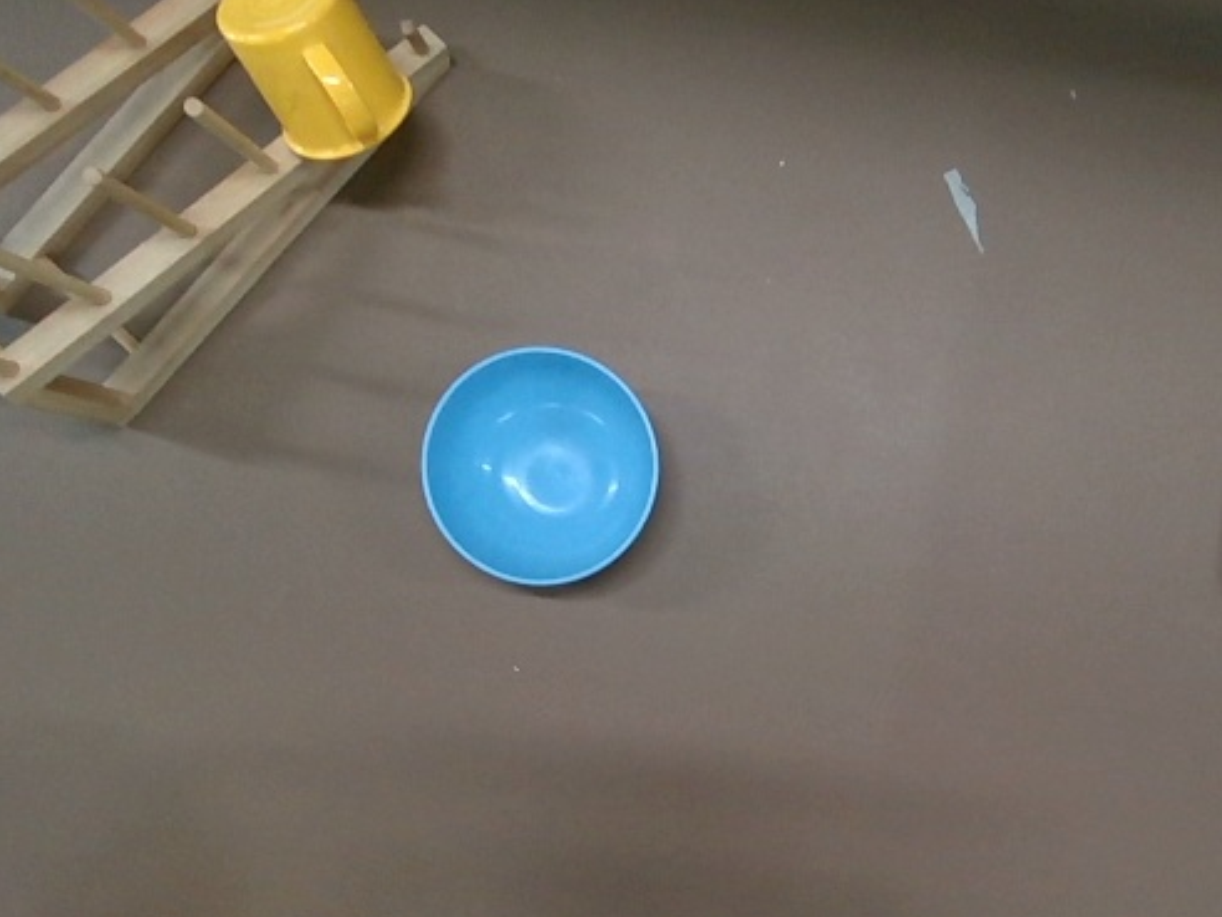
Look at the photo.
How wide is the blue bowl, so I know how far to open the claw? A rough figure will do. Write numbers in words.
Answer: Thirteen centimetres
